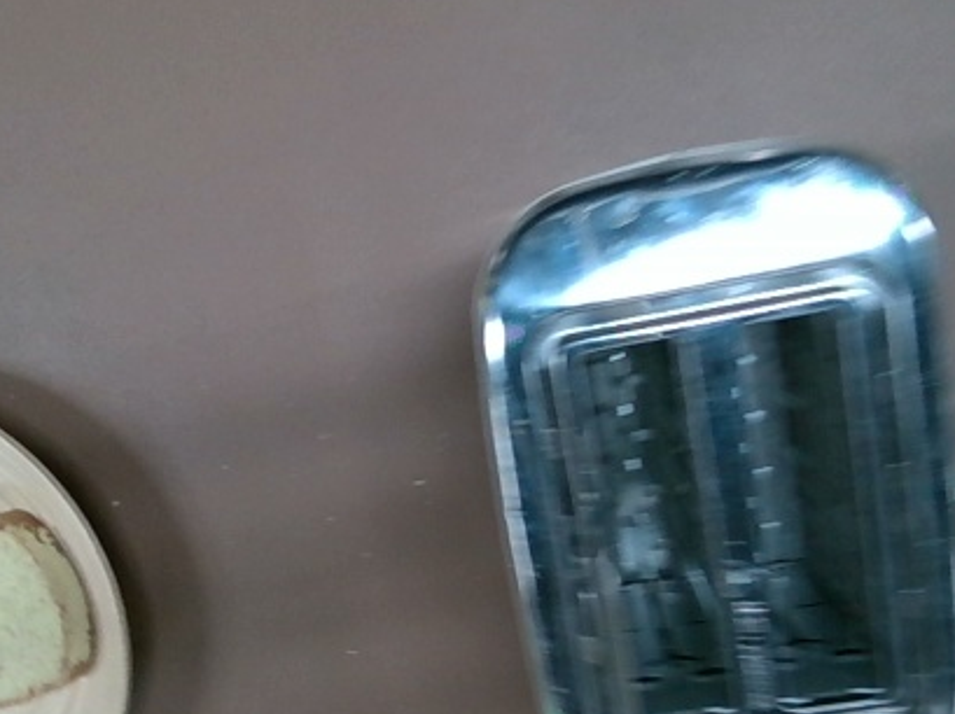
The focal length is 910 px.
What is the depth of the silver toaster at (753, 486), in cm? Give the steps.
Physical span ~ 19.5 cm
Edges: (542, 702), (937, 298)
Apparent span = sqrt((937 - 542)**2 + (702 - 298)**2) = 565 px
Distance = focal length * physical span / apparent span = 910 * 19.5 / 565 = 31.4 cm
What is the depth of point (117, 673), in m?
0.508
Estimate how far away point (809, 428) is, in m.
0.363
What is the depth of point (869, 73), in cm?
44.1
